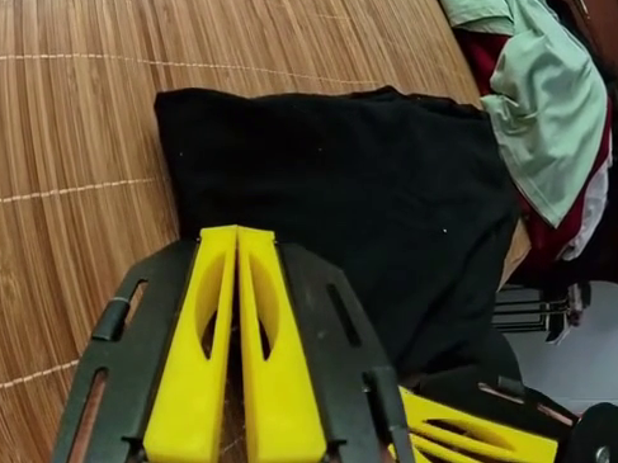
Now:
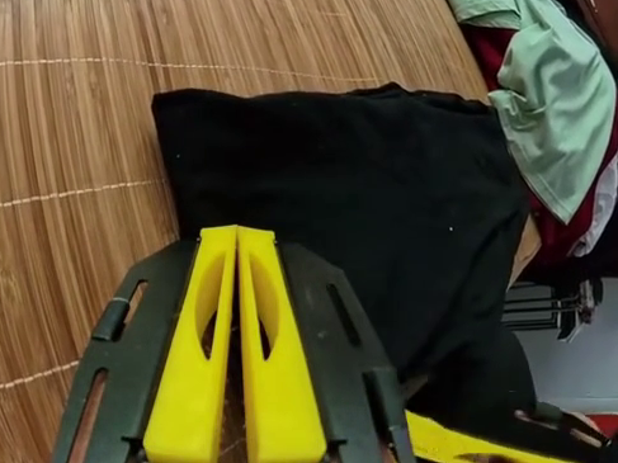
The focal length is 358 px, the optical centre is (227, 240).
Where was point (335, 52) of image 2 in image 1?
[332, 54]
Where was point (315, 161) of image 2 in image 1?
[312, 162]
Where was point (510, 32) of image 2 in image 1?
[504, 37]
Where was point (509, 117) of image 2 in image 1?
[501, 122]
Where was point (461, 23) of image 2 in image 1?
[454, 28]
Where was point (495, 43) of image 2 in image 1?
[488, 48]
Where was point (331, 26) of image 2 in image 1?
[329, 28]
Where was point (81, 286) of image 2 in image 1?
[82, 284]
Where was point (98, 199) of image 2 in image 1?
[99, 197]
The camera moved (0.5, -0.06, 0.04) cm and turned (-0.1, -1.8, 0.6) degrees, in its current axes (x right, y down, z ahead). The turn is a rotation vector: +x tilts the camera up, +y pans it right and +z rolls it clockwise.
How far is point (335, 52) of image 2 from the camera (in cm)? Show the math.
In image 1: (332, 54)
Lens distortion: too large to triangulate
Depth ≈ 24.5 cm
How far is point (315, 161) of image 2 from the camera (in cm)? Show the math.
In image 1: (312, 162)
Lens distortion: small
With the camera's turn undone = (312, 162) rotated by (0.1, 1.8, -0.6) degrees = (323, 160)
Parallax in x = 323 - 315 = 8 px, too small to triangulate
Depth ≈ 20.7 cm
